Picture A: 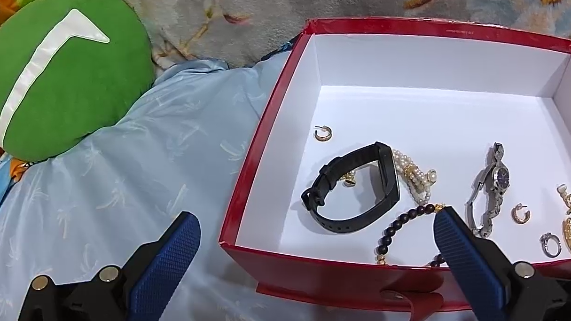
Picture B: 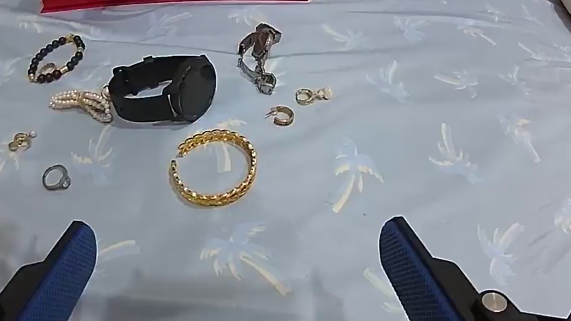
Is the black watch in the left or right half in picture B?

Left

